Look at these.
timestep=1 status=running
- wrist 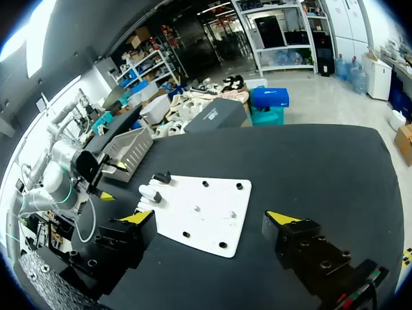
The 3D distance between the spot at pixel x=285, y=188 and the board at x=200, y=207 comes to 7.0 in.
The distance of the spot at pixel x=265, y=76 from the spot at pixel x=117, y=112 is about 139.0 in.
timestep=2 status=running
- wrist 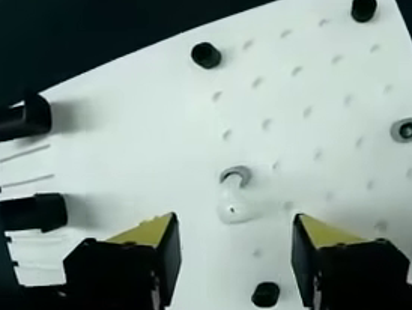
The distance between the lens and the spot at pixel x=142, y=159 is 6.7 in.
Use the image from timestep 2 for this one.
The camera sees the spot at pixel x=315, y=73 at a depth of 5.4 in.
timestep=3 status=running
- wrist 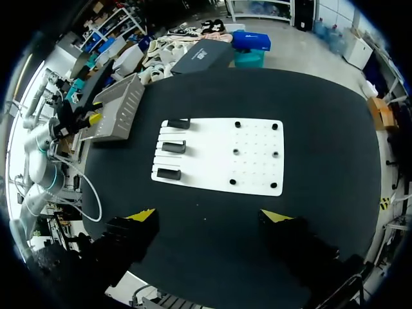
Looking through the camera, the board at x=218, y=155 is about 11.1 in away.
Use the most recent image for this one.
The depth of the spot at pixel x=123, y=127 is 14.3 in.
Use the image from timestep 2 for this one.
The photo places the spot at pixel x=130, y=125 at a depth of 6.8 in.
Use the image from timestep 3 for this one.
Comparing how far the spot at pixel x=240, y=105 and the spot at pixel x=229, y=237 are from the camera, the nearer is the spot at pixel x=229, y=237.
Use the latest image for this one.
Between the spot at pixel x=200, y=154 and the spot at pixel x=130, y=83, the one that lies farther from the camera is the spot at pixel x=130, y=83.
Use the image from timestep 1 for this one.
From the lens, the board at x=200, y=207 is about 11.6 in away.
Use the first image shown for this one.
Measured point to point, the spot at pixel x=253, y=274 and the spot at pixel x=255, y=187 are 6.8 in apart.
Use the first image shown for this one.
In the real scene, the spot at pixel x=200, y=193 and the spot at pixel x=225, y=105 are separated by 25.1 in, point to point.
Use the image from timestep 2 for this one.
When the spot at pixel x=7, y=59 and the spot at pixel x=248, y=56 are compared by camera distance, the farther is the spot at pixel x=7, y=59.
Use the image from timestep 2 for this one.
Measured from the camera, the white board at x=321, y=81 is 5.4 in away.
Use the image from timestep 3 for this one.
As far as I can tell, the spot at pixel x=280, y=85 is 11.0 in from the camera.
